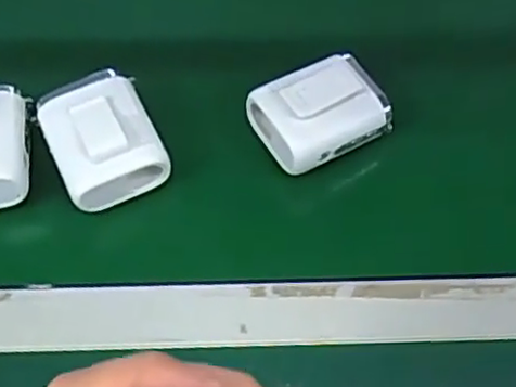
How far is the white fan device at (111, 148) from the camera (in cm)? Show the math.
Edge pixels: (77, 80), (129, 199)
Real span ≈ 8.8 cm
Span in the image = √((129 − 77)² + (199 − 80)²) = 130 px
Focal length ≈ 710 px
Distance = focal length × real span ÷ span in the image = 710 × 8.8 ÷ 130 = 48.1 cm
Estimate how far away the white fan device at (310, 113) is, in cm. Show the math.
Edge pixels: (261, 140), (377, 84)
Real span ≈ 8.9 cm
Span in the image = √((377 − 261)² + (140 − 84)²) = 129 px
Distance = focal length × real span ÷ span in the image = 710 × 8.9 ÷ 129 = 49.0 cm
